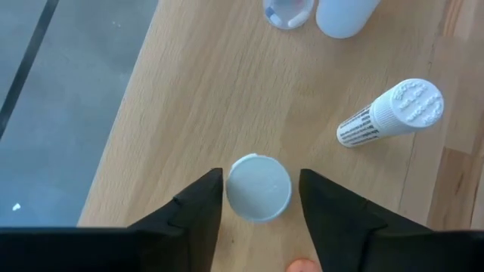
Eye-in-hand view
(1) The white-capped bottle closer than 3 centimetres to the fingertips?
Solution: yes
